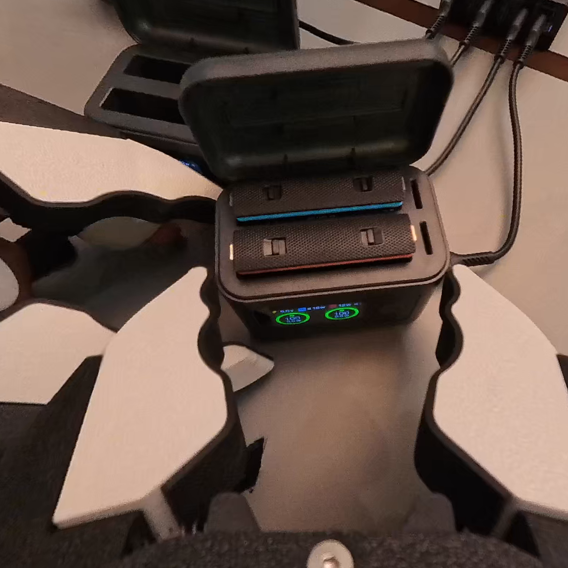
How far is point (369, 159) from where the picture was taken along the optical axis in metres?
0.14

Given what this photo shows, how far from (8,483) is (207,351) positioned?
41mm

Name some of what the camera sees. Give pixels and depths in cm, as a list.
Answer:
- blue-edged battery (318, 202): 12.7 cm
- red-edged battery (321, 245): 12.1 cm

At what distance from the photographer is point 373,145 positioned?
0.14m

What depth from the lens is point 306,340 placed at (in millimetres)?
167

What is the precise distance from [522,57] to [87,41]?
25.5cm

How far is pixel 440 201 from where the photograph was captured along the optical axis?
18.5 centimetres

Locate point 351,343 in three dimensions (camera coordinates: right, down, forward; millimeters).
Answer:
(30, 25, 164)

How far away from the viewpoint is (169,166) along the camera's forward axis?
15.0 centimetres

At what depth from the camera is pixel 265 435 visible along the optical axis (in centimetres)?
15.4

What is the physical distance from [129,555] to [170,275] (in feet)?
0.47

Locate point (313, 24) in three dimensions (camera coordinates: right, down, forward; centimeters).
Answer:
(2.0, -16.1, 24.6)

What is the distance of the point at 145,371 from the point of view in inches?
3.45

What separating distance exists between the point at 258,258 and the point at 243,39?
0.350 feet

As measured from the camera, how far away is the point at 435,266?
11.9 centimetres
